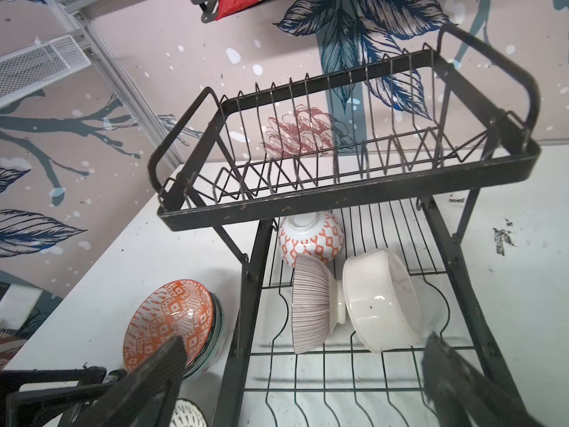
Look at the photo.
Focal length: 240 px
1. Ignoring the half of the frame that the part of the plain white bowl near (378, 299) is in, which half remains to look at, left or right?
left
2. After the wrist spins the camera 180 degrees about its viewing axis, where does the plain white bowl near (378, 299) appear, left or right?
left
